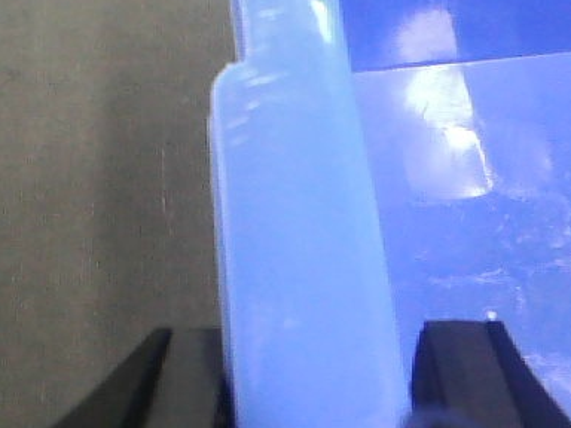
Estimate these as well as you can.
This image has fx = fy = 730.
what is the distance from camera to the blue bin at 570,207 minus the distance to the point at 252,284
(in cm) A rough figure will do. 19 cm
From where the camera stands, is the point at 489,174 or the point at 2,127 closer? the point at 489,174
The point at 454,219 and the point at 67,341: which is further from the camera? the point at 67,341
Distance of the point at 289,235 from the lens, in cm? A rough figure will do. 11 cm
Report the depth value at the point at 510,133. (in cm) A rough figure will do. 31 cm
